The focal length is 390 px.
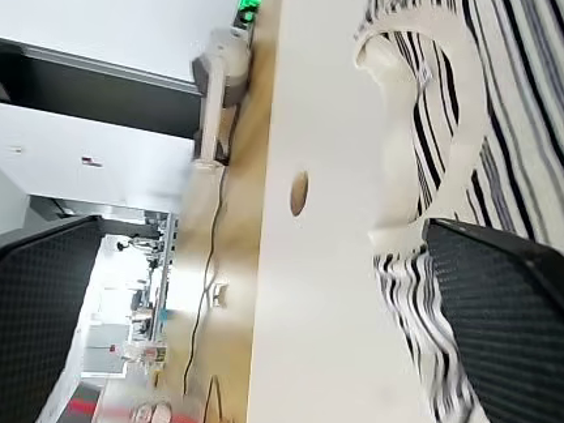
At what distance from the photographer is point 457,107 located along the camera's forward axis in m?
0.198

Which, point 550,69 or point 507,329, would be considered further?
point 550,69

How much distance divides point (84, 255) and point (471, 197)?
16.0cm

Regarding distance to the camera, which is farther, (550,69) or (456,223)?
(550,69)

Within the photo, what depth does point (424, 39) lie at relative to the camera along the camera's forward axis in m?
0.229

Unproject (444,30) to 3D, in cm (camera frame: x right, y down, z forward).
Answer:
(8.8, -9.8, 21.5)

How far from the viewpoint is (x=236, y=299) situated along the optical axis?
0.599m

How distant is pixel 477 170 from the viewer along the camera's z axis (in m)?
0.181

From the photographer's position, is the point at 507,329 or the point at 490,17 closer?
the point at 507,329

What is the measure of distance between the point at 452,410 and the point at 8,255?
0.597ft

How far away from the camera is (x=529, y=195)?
0.158m

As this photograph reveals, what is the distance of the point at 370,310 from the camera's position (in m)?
0.257

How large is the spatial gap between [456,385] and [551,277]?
0.433 feet

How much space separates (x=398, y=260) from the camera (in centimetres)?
21.6

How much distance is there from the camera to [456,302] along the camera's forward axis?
8.8 cm

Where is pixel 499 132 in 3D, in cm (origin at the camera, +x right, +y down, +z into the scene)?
(9.5, -3.4, 17.4)

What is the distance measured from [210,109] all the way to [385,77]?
1.759ft

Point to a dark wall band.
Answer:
(89, 90)
